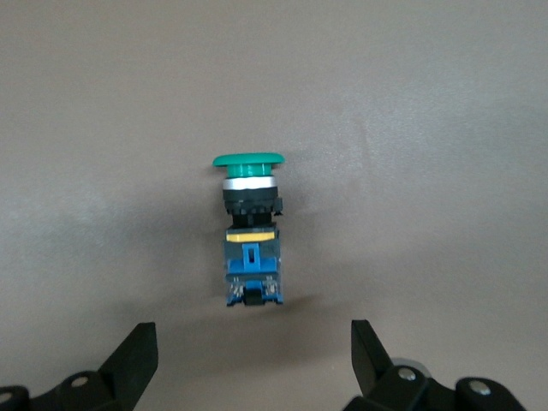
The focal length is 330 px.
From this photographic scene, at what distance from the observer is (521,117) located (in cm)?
19.9

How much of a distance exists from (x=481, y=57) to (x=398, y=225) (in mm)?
113

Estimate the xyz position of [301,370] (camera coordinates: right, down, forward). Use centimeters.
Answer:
(1.7, 10.5, 21.2)

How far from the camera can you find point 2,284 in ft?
0.698

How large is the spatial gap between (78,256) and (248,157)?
0.132m

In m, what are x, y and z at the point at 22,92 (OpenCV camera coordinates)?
(-0.158, -0.071, 0.205)

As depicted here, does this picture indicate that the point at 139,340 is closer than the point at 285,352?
Yes

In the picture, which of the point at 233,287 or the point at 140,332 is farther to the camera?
the point at 233,287

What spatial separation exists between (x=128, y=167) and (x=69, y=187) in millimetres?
40

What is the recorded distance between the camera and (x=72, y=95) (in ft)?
0.671

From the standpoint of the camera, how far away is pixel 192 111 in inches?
8.02

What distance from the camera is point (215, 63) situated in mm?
202

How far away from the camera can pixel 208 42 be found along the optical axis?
7.91 inches

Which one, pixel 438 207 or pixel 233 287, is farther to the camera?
pixel 438 207

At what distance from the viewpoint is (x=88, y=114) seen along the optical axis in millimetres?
205

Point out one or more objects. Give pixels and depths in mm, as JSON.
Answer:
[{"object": "button", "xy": [249, 232], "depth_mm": 173}]

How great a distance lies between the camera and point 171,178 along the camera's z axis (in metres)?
0.207

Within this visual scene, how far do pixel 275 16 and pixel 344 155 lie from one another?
94mm
